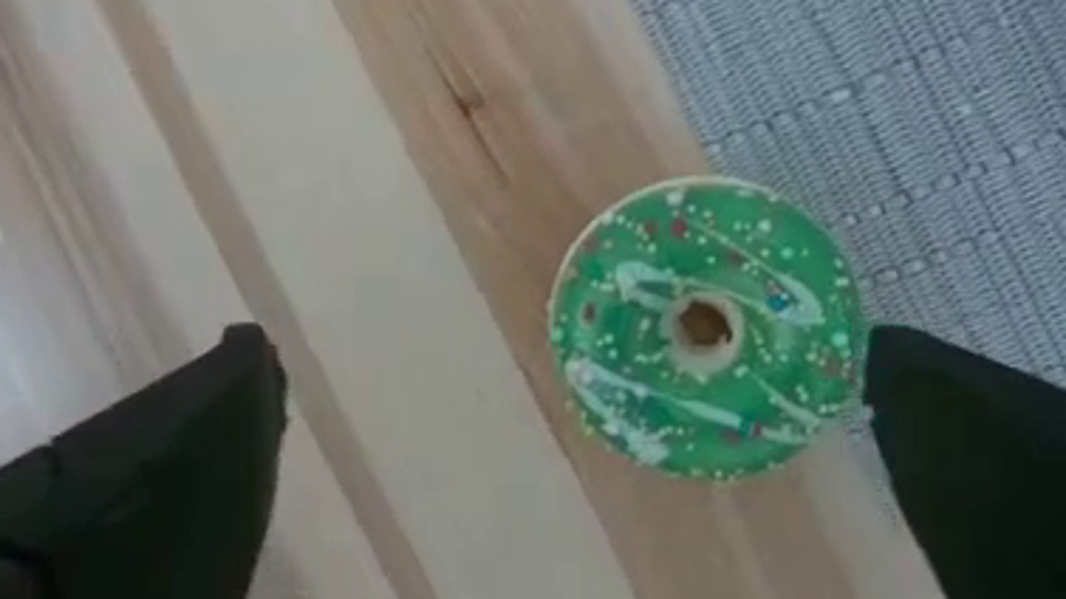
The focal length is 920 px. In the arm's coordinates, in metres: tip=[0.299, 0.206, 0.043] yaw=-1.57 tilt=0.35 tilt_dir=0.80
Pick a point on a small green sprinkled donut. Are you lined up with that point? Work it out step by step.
Small green sprinkled donut: pixel (699, 331)
Where the gripper would land: (616, 299)
Offset right in the picture ≈ 0.012 m
Offset up in the picture ≈ -0.006 m
Picture right, in the arm's axes = (cos(yaw), sin(yaw)) = (cos(-1.57), sin(-1.57)) = (0.001, -1.000)
Picture up, in the arm's axes = (-sin(yaw), cos(yaw)) = (1.000, 0.001)
Move = offset right × picture right + offset up × picture up = 0.012 × (0.001, -1.000) + (-0.006) × (1.000, 0.001) = (-0.006, -0.012) m
New position = tip + move = (0.299, 0.206) + (-0.006, -0.012) = (0.293, 0.194) m
Length of the move = √((-0.006)² + (-0.012)²) = 0.013 m
Lined up (within 0.02 m)? 0.013 < 0.02, so yes
